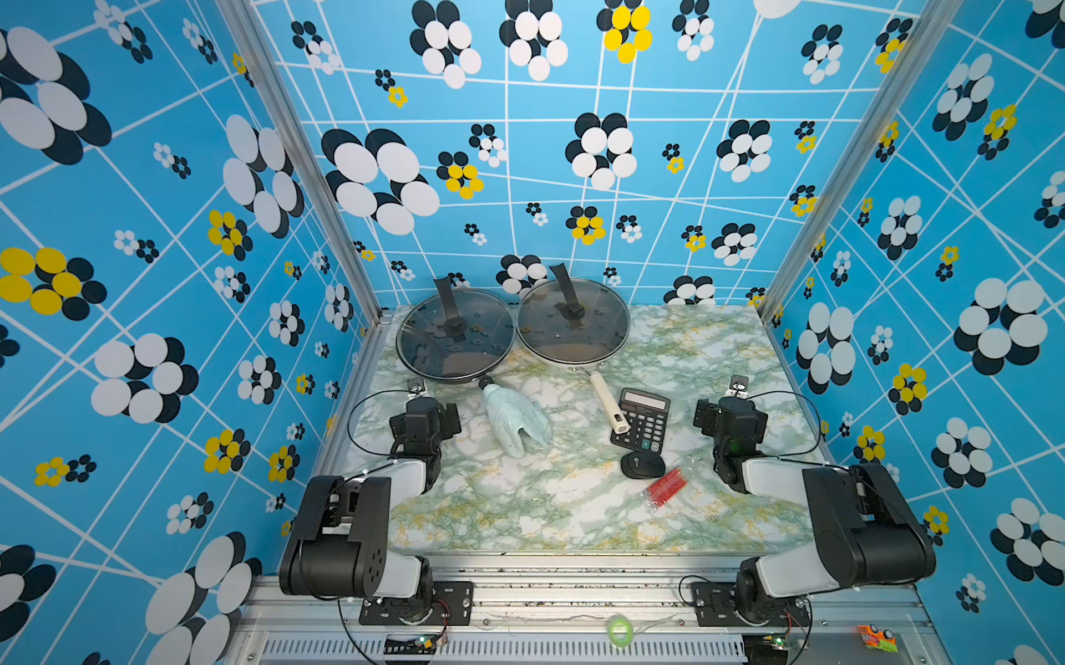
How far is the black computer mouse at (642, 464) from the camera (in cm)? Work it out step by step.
Edges: (618, 464), (665, 464)
True size ≈ 10.6 cm
Size in the image = 665 - 618 = 47 px
Focal length ≈ 410 px
Depth = focal length · true size / size in the image = 410 · 10.6 / 47 = 92.5 cm
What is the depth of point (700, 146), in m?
0.897
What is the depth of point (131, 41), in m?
0.538
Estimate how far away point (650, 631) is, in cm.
72.9
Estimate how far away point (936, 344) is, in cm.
72.4
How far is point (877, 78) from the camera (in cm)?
78.1
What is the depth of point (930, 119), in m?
0.728
